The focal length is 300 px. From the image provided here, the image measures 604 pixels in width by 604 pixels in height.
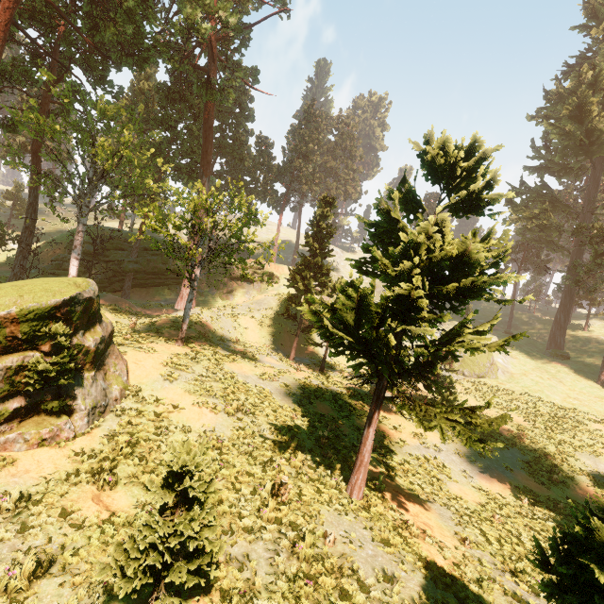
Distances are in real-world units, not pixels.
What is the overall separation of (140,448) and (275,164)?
2179 inches

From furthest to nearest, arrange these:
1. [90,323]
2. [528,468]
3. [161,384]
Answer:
1. [528,468]
2. [161,384]
3. [90,323]

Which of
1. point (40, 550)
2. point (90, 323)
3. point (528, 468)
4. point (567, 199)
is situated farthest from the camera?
point (567, 199)

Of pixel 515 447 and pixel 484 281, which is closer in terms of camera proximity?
pixel 484 281

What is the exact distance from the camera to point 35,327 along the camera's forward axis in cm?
911

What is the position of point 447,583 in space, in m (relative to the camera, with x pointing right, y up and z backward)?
(3.84, -7.43, -7.96)

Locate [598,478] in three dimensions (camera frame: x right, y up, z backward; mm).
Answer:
(19119, -11338, -19453)

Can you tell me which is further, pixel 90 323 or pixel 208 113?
pixel 208 113

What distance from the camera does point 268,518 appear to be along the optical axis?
885cm

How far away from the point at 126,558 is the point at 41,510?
14.2 ft

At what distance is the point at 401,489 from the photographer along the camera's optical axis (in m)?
13.1

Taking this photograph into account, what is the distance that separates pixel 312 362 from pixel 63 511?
24561 millimetres

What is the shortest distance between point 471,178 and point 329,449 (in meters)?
12.8

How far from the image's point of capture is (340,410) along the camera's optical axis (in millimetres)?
18422

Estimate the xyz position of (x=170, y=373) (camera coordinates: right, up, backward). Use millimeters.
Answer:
(-6324, -3423, -14508)

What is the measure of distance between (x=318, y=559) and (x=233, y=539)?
2.29 meters

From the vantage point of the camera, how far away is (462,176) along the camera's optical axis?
1073 cm

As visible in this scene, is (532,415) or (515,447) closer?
(515,447)

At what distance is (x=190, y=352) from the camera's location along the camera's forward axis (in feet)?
56.6

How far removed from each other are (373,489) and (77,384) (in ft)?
38.4

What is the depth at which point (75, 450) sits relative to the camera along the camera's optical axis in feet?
31.2

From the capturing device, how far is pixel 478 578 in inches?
340

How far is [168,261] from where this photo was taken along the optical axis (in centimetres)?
3891
